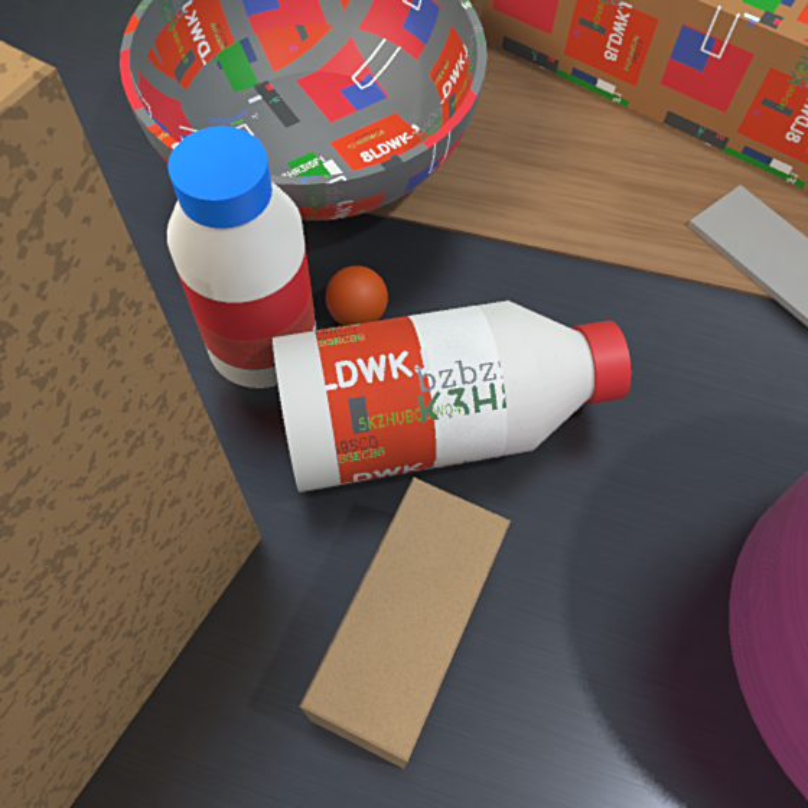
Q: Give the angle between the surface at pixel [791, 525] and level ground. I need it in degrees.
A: 88°
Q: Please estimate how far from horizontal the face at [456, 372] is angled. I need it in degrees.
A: 18°
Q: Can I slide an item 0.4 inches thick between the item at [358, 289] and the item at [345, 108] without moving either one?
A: yes
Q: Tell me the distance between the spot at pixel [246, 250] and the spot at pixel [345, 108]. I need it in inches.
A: 6.5 inches
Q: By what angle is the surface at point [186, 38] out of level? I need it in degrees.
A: 64°
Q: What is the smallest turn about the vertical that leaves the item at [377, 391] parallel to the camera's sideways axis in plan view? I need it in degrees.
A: 11°
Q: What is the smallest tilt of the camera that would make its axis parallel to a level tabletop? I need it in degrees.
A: 63°
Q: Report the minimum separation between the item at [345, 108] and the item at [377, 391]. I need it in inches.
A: 2.1 inches
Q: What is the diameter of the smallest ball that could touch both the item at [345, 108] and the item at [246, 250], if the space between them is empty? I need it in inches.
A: 0.5 inches
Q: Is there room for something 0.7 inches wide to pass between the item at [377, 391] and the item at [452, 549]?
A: no
